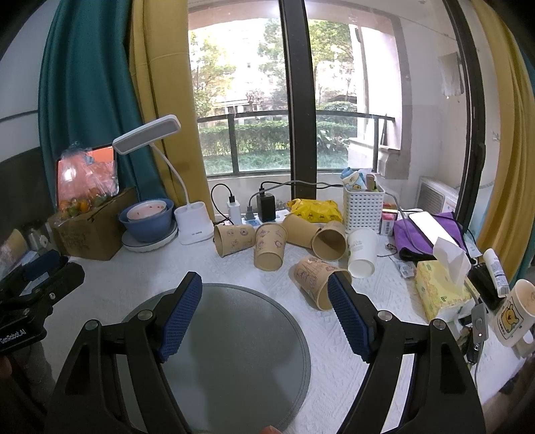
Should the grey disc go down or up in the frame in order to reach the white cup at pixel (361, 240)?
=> Up
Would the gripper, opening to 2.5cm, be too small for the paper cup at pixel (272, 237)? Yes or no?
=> Yes
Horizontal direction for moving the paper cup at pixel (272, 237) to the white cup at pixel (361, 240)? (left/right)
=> Right
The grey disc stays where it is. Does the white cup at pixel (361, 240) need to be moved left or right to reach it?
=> Left
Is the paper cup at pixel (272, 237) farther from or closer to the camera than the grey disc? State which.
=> Farther
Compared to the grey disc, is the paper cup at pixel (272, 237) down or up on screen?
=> Up
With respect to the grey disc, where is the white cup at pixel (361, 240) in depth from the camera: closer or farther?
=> Farther
